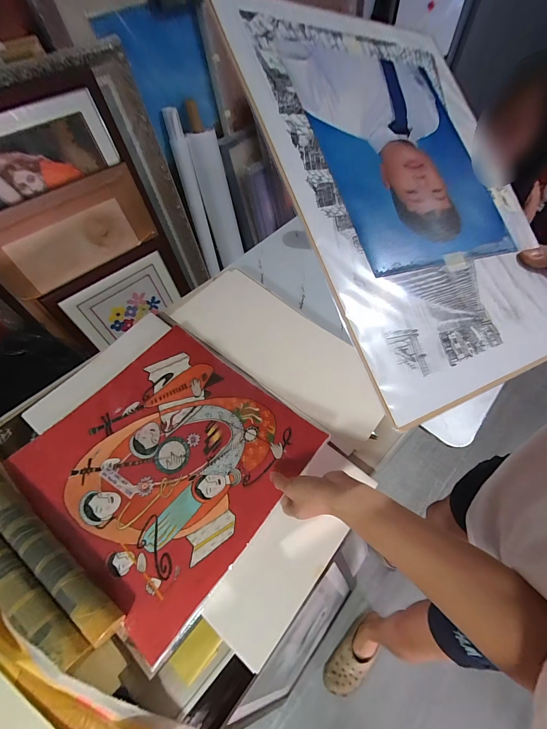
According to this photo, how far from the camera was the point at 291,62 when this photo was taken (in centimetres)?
30.4

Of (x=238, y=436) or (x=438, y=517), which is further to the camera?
(x=438, y=517)

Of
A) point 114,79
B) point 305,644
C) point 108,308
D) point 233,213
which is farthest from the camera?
point 233,213

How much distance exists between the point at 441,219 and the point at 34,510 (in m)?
0.702

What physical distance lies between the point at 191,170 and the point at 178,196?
11.3cm

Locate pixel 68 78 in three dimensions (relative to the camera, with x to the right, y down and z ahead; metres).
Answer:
(-0.541, -0.759, 0.915)

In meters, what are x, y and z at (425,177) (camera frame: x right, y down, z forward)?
(0.155, -0.187, 0.314)

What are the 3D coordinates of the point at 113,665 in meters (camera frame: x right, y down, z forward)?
(-0.213, 0.407, 0.417)

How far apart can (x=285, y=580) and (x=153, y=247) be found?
1195 millimetres

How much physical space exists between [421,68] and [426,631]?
91.9cm

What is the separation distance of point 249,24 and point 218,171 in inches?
45.05

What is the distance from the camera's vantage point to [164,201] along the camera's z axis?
4.044 ft

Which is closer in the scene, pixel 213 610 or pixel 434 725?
pixel 213 610

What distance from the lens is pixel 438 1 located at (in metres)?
1.583

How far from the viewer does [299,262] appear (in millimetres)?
964

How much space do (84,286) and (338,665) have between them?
4.920 feet

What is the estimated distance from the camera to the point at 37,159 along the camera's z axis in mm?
943

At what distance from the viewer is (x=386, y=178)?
0.296 m

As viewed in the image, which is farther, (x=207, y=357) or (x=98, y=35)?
(x=98, y=35)

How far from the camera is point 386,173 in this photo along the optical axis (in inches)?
11.76

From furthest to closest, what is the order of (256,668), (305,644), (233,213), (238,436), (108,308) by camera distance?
(233,213), (108,308), (305,644), (238,436), (256,668)

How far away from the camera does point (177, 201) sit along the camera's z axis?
1.266 meters

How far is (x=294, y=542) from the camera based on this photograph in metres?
0.480
